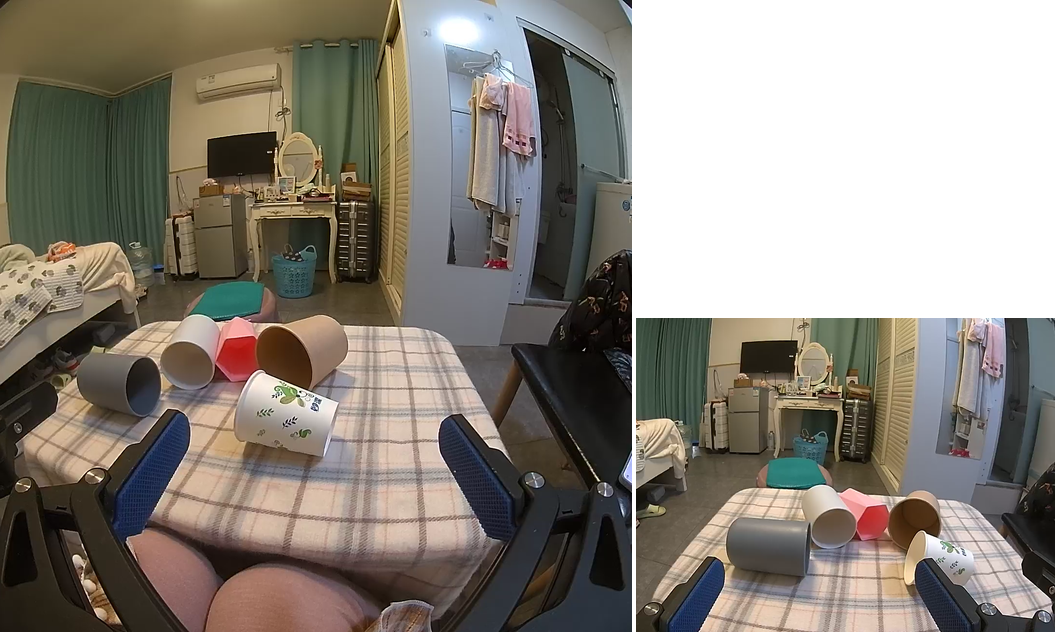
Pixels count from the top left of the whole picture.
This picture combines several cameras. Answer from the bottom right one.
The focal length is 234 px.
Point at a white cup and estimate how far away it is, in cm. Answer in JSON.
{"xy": [827, 515], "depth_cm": 33.4}
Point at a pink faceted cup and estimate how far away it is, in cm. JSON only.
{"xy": [863, 514], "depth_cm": 35.3}
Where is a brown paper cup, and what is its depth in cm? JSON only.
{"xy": [915, 517], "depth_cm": 40.6}
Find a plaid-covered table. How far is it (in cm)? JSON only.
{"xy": [827, 606], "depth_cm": 24.7}
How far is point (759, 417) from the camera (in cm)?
255.2
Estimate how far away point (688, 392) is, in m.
2.803
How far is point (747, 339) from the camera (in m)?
2.461
